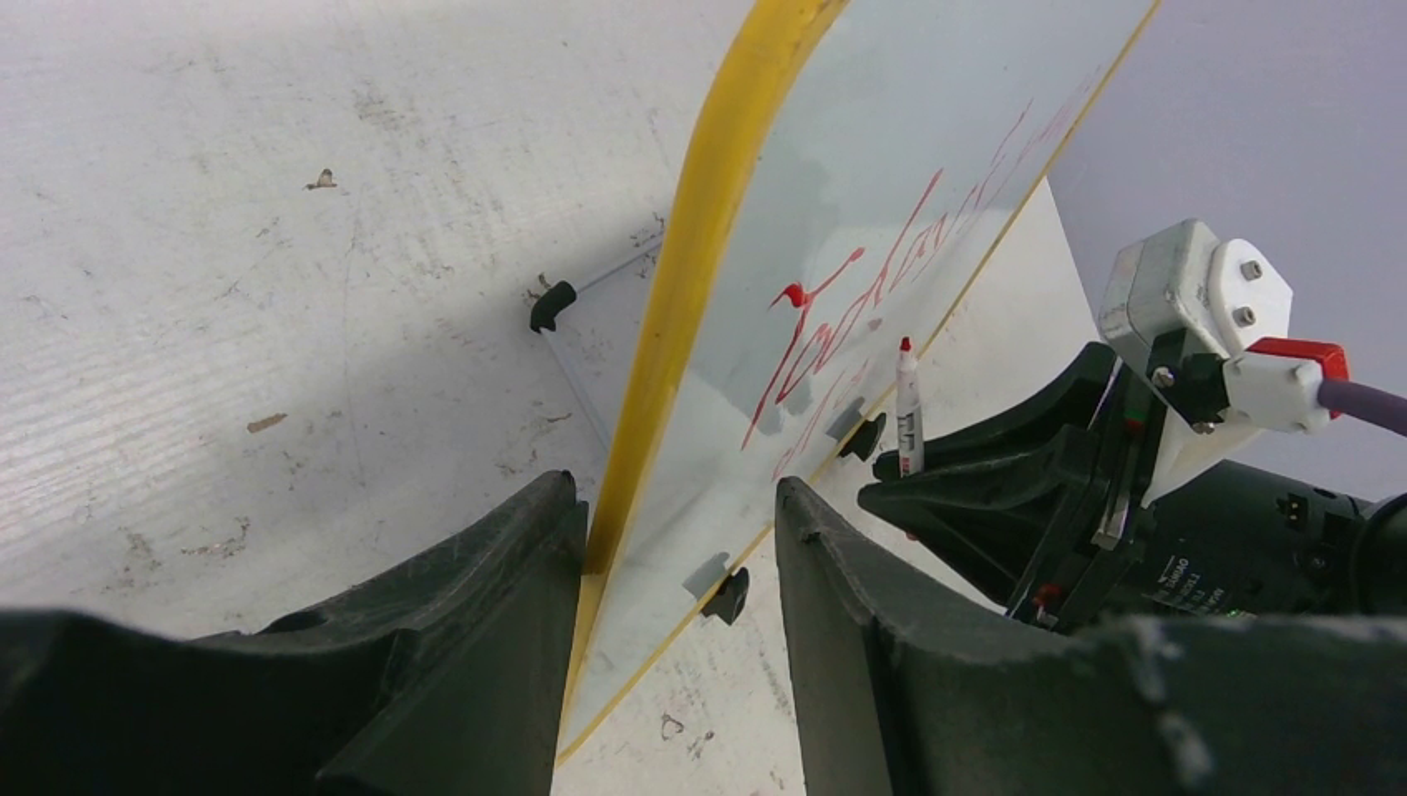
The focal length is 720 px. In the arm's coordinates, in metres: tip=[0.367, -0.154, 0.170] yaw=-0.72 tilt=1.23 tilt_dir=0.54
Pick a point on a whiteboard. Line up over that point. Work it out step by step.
Whiteboard: at (823, 241)
Where the gripper would land: (675, 488)
Gap right in the image ~ -0.005 m (measured parallel to the ground, though from here the point appears right of the landing spot)
Gap up in the image ~ 0.039 m
Image right, in the arm's axes = (cos(yaw), sin(yaw)) = (cos(-0.72), sin(-0.72)) = (0.752, -0.659)
Image up, in the arm's axes = (-sin(yaw), cos(yaw)) = (0.659, 0.752)
Move = gap right * image right + gap up * image up = -0.005 * (0.752, -0.659) + 0.039 * (0.659, 0.752) = (0.022, 0.033) m
Goal = tip + move = (0.367, -0.154) + (0.022, 0.033) = (0.389, -0.121) m
Length of the move = sqrt(0.022**2 + 0.033**2) = 0.040 m
Lined up before moving (within 0.02 m)? 0.040 >= 0.02, so no
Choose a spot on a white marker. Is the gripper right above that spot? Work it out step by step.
White marker: at (911, 405)
Where the gripper would land: (675, 488)
Gap right in the image ~ 0.169 m
Gap up in the image ~ 0.053 m
Image right, in the arm's axes = (cos(yaw), sin(yaw)) = (cos(-0.72), sin(-0.72)) = (0.752, -0.659)
Image up, in the arm's axes = (-sin(yaw), cos(yaw)) = (0.659, 0.752)
Move = gap right * image right + gap up * image up = 0.169 * (0.752, -0.659) + 0.053 * (0.659, 0.752) = (0.162, -0.072) m
Goal = tip + move = (0.367, -0.154) + (0.162, -0.072) = (0.529, -0.226) m
Length of the move = sqrt(0.162**2 + (-0.072)**2) = 0.177 m
Lined up (within 0.02 m)? 0.177 >= 0.02, so no
